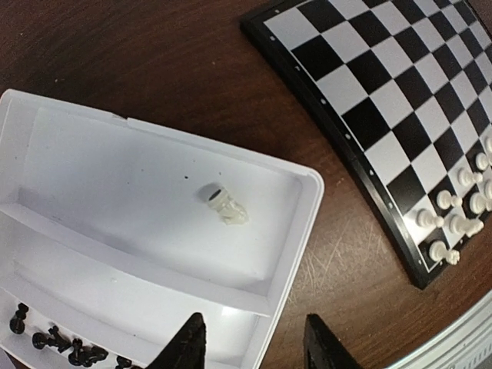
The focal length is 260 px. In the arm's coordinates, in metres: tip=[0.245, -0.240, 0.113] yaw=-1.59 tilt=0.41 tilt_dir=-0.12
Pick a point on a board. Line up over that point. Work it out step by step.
Board: pixel (392, 76)
Going straight down, the gripper lands at: (250, 258)
Error right in the picture ≈ 0.117 m
Error up in the picture ≈ 0.148 m
Picture right, in the arm's axes = (cos(yaw), sin(yaw)) = (cos(-1.59), sin(-1.59)) = (-0.019, -1.000)
Picture up, in the arm's axes = (-sin(yaw), cos(yaw)) = (1.000, -0.019)
Move = error right × picture right + error up × picture up = 0.117 × (-0.019, -1.000) + 0.148 × (1.000, -0.019) = (0.146, -0.120) m
Target = tip + move = (0.245, -0.240) + (0.146, -0.120) = (0.391, -0.360) m
Length of the move = √(0.146² + (-0.120)²) = 0.189 m
Lined up before the move (within 0.02 m)? 0.189 ≥ 0.02, so no
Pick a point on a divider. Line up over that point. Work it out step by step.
Divider: pixel (236, 299)
Going straight down, the gripper lands at: (250, 258)
Error right in the picture ≈ -0.010 m
Error up in the picture ≈ -0.028 m
Picture right, in the arm's axes = (cos(yaw), sin(yaw)) = (cos(-1.59), sin(-1.59)) = (-0.019, -1.000)
Picture up, in the arm's axes = (-sin(yaw), cos(yaw)) = (1.000, -0.019)
Move = error right × picture right + error up × picture up = -0.010 × (-0.019, -1.000) + (-0.028) × (1.000, -0.019) = (-0.028, 0.011) m
Target = tip + move = (0.245, -0.240) + (-0.028, 0.011) = (0.217, -0.229) m
Length of the move = √((-0.028)² + 0.011²) = 0.030 m
Lined up before the move (within 0.02 m)? 0.030 ≥ 0.02, so no
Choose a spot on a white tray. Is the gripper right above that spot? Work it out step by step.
White tray: pixel (115, 250)
Going straight down, the gripper lands at: (250, 258)
Error right in the picture ≈ -0.112 m
Error up in the picture ≈ 0.003 m
Picture right, in the arm's axes = (cos(yaw), sin(yaw)) = (cos(-1.59), sin(-1.59)) = (-0.019, -1.000)
Picture up, in the arm's axes = (-sin(yaw), cos(yaw)) = (1.000, -0.019)
Move = error right × picture right + error up × picture up = -0.112 × (-0.019, -1.000) + 0.003 × (1.000, -0.019) = (0.005, 0.112) m
Target = tip + move = (0.245, -0.240) + (0.005, 0.112) = (0.250, -0.128) m
Length of the move = √(0.005² + 0.112²) = 0.112 m
Lined up (within 0.02 m)? 0.112 ≥ 0.02, so no
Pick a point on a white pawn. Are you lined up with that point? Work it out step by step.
White pawn: pixel (438, 251)
Going straight down, the gripper lands at: (250, 258)
Error right in the picture ≈ 0.162 m
Error up in the picture ≈ 0.000 m
Picture right, in the arm's axes = (cos(yaw), sin(yaw)) = (cos(-1.59), sin(-1.59)) = (-0.019, -1.000)
Picture up, in the arm's axes = (-sin(yaw), cos(yaw)) = (1.000, -0.019)
Move = error right × picture right + error up × picture up = 0.162 × (-0.019, -1.000) + 0.000 × (1.000, -0.019) = (-0.003, -0.162) m
Target = tip + move = (0.245, -0.240) + (-0.003, -0.162) = (0.242, -0.402) m
Length of the move = √((-0.003)² + (-0.162)²) = 0.162 m
Lined up (within 0.02 m)? 0.162 ≥ 0.02, so no
